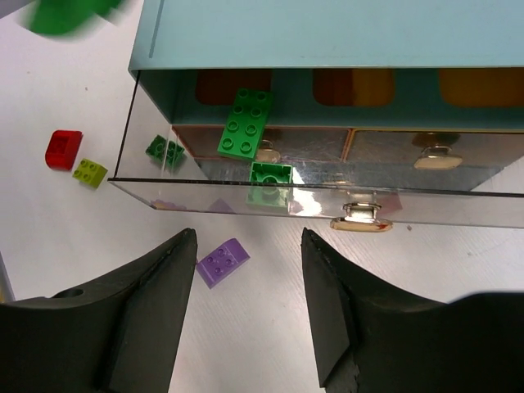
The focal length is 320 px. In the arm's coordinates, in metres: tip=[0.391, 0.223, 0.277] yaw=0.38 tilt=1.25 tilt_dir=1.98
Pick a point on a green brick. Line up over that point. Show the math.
Green brick: at (241, 139)
Where the gripper would land: (275, 289)
Gap right in the picture: about -0.020 m
Gap up in the picture: about 0.106 m
Picture right, in the arm's axes = (cos(yaw), sin(yaw)) = (cos(0.38), sin(0.38)) = (0.929, 0.371)
Picture up, in the arm's axes = (-sin(yaw), cos(yaw)) = (-0.371, 0.929)
Move = gap right * picture right + gap up * picture up = -0.020 * (0.929, 0.371) + 0.106 * (-0.371, 0.929) = (-0.058, 0.091) m
Goal = tip + move = (0.391, 0.223) + (-0.058, 0.091) = (0.333, 0.314) m
Length of the move = sqrt((-0.058)^2 + 0.091^2) = 0.108 m
Lined up to begin with (within 0.02 m)? 0.108 >= 0.02, so no
